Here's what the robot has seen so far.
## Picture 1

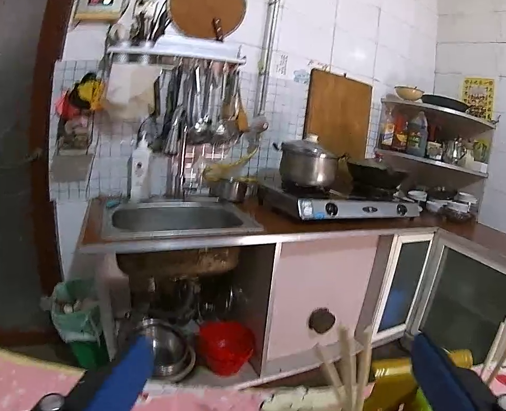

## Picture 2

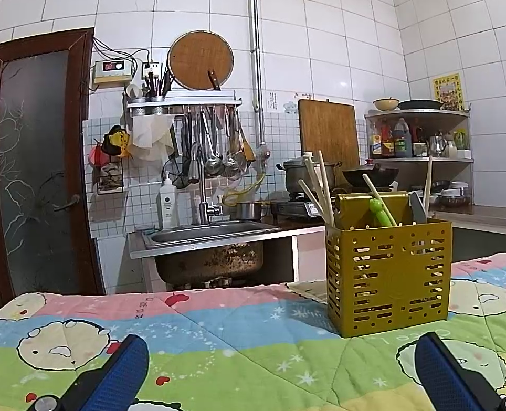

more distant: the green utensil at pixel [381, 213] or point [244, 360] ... The green utensil at pixel [381, 213].
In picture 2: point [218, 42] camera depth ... 1.67 m.
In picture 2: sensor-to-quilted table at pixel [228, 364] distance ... 0.30 m.
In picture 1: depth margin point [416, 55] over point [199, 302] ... 0.43 m.
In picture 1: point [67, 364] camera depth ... 1.19 m.
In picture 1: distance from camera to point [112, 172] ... 1.31 m.
